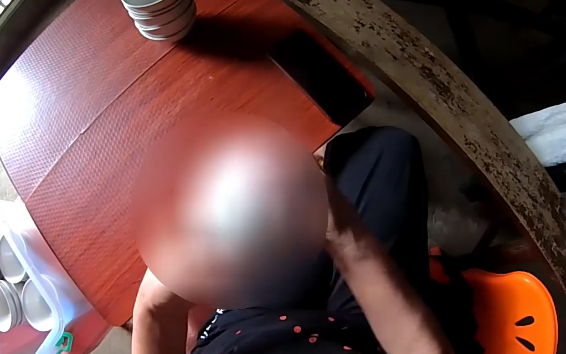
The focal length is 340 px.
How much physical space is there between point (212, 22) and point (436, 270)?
2.482ft

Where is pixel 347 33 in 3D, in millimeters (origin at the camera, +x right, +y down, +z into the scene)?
(117, -267, 580)

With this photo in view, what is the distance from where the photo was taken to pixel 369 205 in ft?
1.575

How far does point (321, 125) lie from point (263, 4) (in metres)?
0.245

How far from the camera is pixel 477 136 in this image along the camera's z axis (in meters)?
0.555

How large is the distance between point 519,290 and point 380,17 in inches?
24.89

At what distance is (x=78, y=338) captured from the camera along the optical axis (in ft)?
1.834

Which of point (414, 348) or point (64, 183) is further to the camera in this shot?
point (64, 183)

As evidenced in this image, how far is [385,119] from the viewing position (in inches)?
43.59

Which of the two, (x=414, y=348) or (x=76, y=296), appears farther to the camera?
(x=76, y=296)

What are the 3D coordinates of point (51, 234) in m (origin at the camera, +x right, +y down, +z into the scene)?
(-0.405, 0.084, 0.491)

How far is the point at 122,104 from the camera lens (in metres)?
0.525

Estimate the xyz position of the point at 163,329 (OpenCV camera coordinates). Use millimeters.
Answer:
(-122, 151, 305)

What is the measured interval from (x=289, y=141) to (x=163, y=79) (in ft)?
0.771

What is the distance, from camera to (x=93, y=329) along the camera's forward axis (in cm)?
57.4

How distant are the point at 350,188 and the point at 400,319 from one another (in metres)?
0.227

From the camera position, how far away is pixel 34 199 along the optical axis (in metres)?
0.499

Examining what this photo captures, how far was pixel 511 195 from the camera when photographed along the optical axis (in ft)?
1.777

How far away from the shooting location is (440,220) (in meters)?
1.061

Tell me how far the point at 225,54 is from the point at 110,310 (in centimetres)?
45.7
